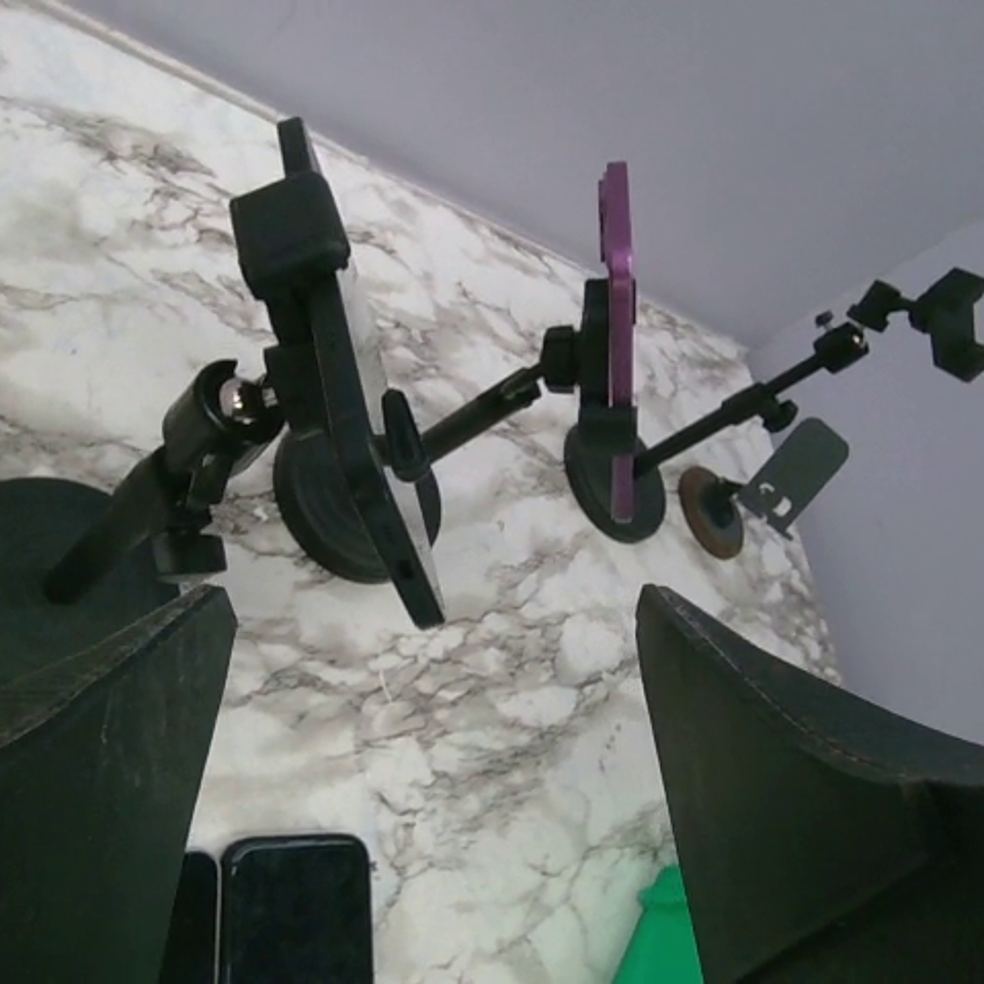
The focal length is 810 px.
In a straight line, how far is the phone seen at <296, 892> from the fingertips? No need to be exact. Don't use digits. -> twenty-eight centimetres
